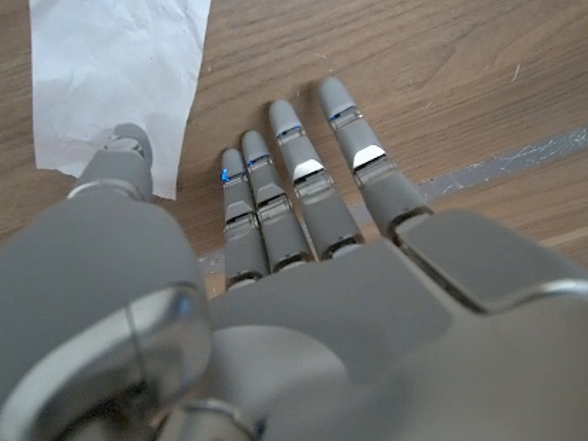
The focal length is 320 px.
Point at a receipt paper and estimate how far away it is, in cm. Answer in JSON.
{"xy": [117, 44], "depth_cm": 15.5}
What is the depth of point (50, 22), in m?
0.147
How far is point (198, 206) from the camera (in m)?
0.207
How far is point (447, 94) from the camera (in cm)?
19.6
